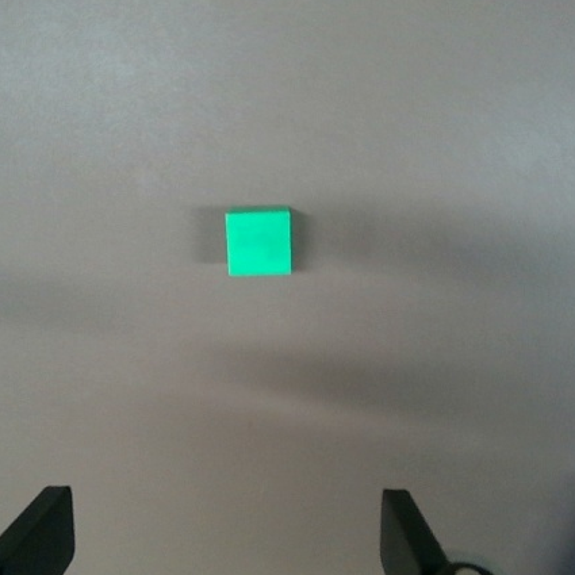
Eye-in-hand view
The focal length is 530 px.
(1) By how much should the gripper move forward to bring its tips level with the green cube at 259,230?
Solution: 12.7 cm
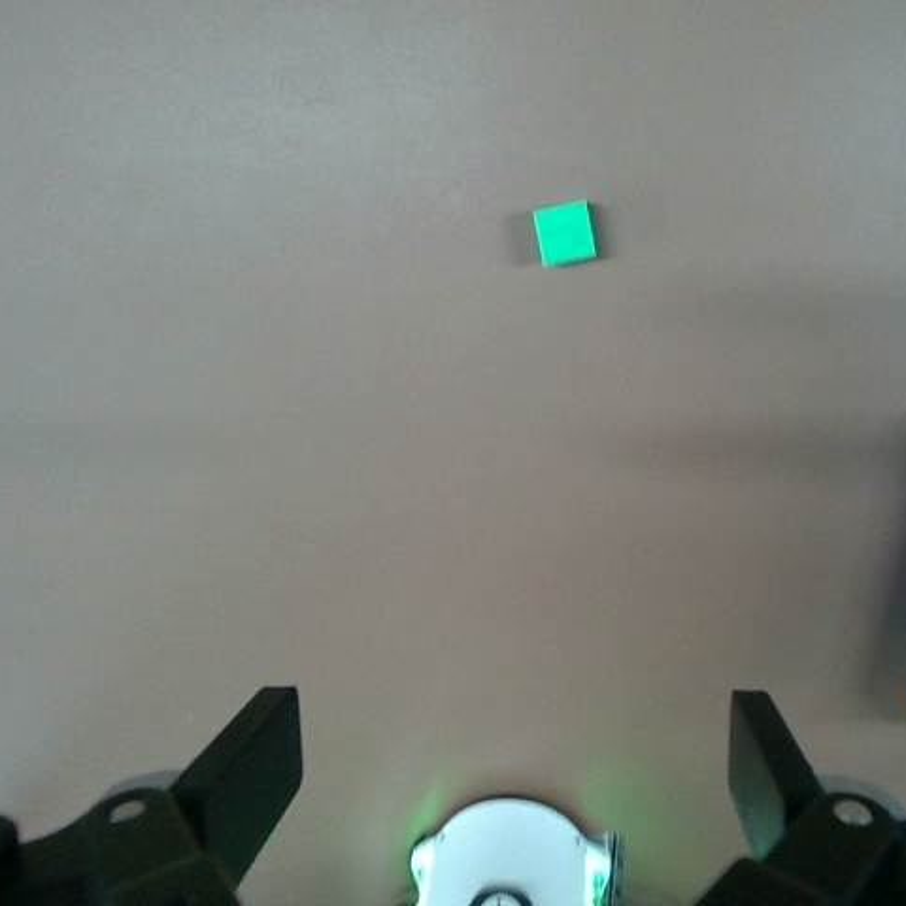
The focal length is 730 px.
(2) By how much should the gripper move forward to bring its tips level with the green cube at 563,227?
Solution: 32.3 cm
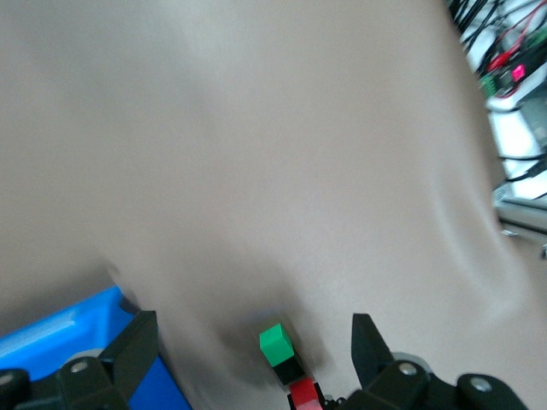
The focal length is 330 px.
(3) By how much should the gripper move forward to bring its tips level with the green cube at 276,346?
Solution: 26.2 cm
